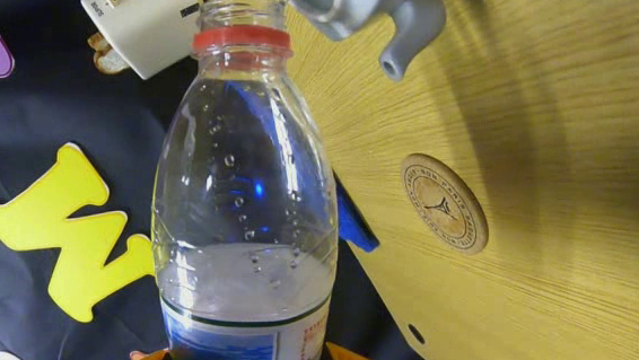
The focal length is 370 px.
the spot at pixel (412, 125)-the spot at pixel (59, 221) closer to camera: spot at pixel (412, 125)
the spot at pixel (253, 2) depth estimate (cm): 9.0
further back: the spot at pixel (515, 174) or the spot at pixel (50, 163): spot at pixel (50, 163)
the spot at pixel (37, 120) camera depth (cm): 50.9
